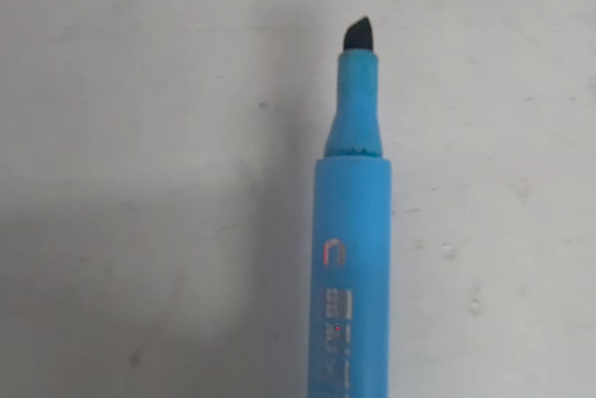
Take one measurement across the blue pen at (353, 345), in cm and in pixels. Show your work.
Physical size ≈ 1.4 cm
Edge pixels: (309, 344), (387, 346)
Size in pixels = √((387 − 309)² + (346 − 344)²) = 78 px
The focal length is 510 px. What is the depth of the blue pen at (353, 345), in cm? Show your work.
Depth = focal length × physical size / size in pixels = 510 × 1.4 / 78 = 9.2 cm
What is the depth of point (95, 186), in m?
0.10
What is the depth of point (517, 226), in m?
0.13
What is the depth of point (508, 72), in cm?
13.5
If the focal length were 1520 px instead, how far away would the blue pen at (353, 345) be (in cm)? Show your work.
Depth = focal length × physical size / size in pixels = 1520 × 1.4 / 78 = 27.3 cm
